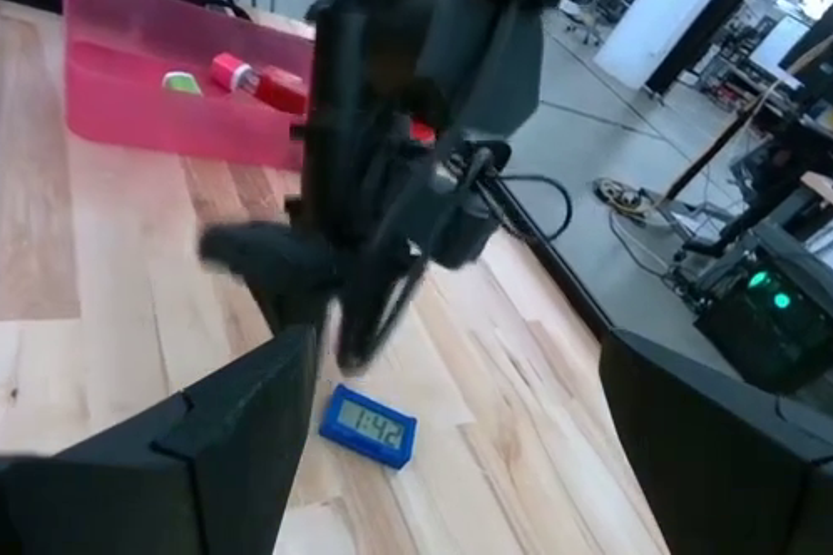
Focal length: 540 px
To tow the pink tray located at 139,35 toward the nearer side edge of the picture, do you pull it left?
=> Yes.
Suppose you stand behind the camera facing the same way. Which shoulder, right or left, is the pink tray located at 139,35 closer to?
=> Left.
